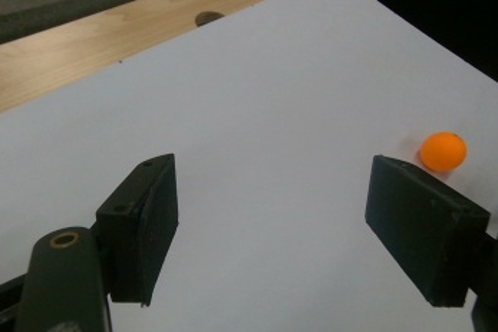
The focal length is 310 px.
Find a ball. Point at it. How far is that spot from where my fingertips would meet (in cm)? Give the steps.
Where the fingertips would meet: pixel (269, 178), depth ~ 11.2 cm
Ball: pixel (442, 151), depth ~ 30.3 cm
Ahead = object depth - fingertip depth = 30.3 - 11.2 = 19.1 cm
Right of the fingertips ~ 18.7 cm
Down from the fingertips ~ -2.2 cm
Straight-line distance = sqrt(ahead**2 + right**2 + down**2) = sqrt(19.1**2 + 18.7**2 + (-2.2)**2) = 26.8 cm
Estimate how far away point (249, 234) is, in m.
0.25
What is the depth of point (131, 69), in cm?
31.3
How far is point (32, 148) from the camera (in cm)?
25.3
